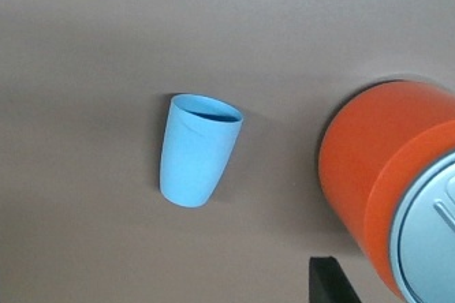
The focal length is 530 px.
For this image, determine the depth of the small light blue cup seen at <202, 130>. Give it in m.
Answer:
0.532 meters
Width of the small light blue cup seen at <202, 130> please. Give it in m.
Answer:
0.069 meters
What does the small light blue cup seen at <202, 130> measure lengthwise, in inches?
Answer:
4.8 inches
